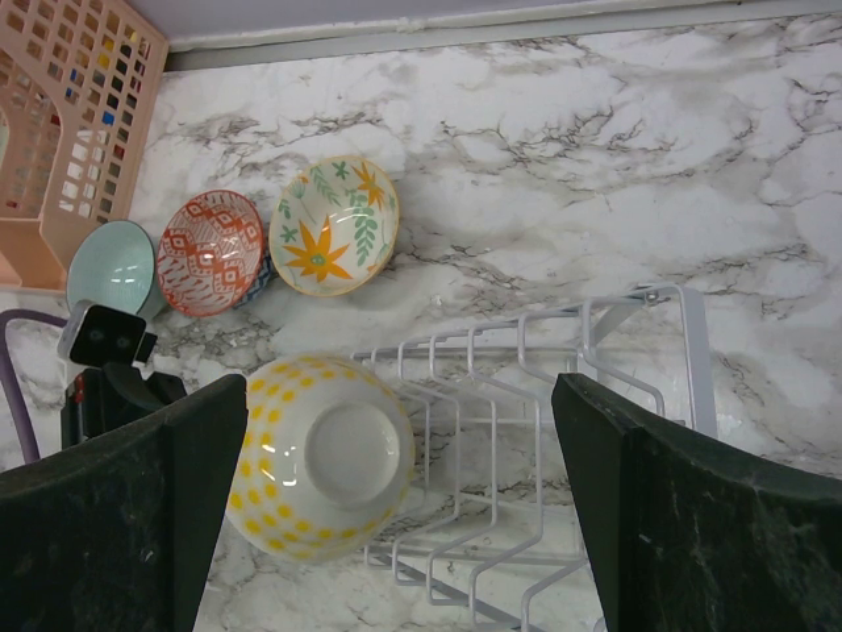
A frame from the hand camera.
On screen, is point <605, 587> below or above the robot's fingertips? Below.
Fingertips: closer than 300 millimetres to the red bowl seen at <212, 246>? No.
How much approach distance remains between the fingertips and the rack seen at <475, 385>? Around 145 millimetres.
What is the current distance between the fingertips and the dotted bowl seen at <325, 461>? Around 122 millimetres.
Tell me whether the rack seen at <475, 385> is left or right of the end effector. Right.
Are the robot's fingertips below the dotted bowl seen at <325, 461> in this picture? No.
